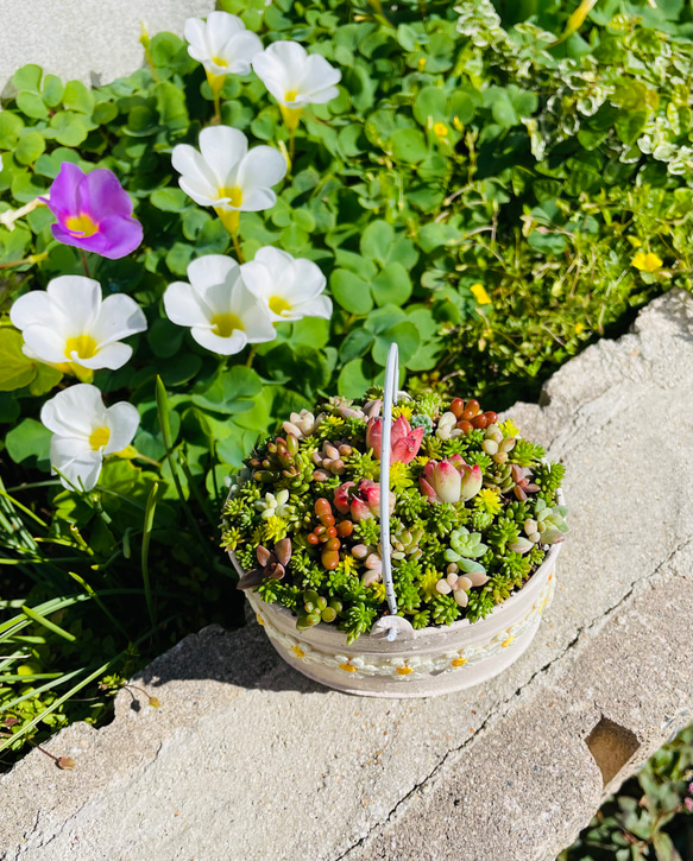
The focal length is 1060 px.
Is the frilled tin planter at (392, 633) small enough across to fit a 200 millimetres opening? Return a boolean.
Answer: true
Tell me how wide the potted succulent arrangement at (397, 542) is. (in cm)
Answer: 10.4 centimetres
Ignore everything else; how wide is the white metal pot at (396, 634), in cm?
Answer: 11.2 centimetres
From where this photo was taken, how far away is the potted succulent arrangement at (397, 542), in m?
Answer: 0.320 metres
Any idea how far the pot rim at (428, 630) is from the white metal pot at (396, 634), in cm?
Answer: 1.1 centimetres
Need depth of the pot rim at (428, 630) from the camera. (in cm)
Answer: 31.7 centimetres
